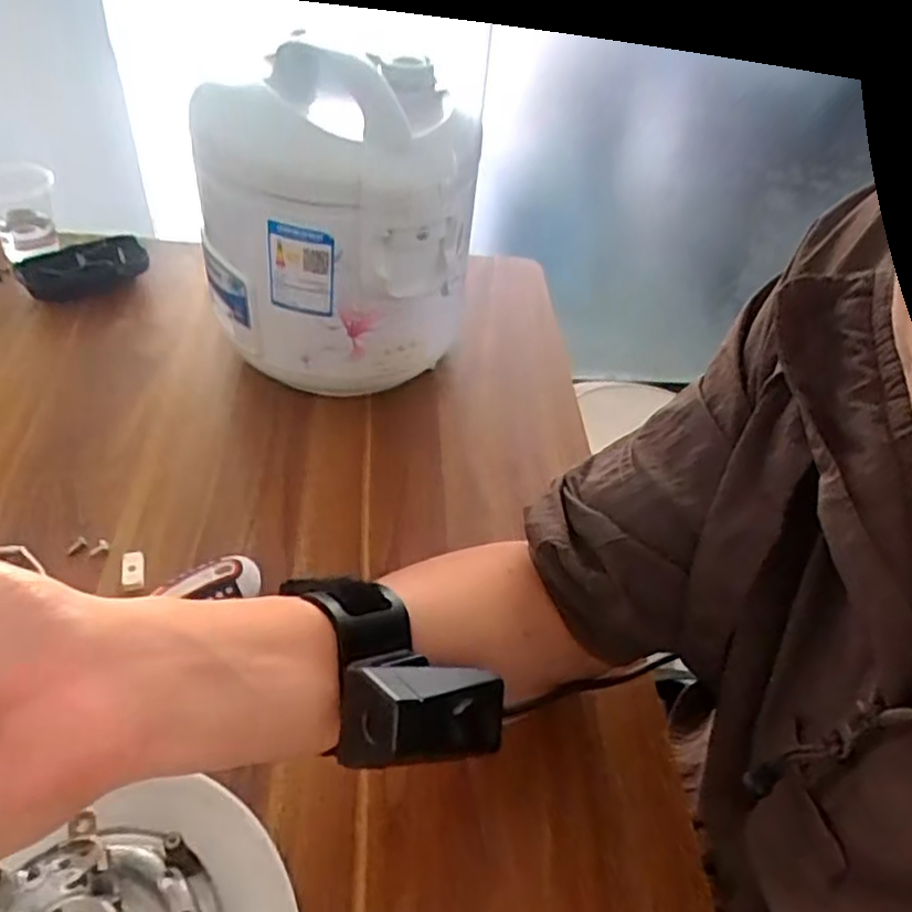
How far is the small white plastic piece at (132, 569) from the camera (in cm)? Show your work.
Endpoints: (132, 551), (132, 591)
Physical size ≈ 2.6 cm
Apparent size = 591 − 551 = 40 px
Focal length ≈ 730 px
Distance from the camera = focal length × physical size ÷ apparent size = 730 × 2.6 ÷ 40 = 47.5 cm
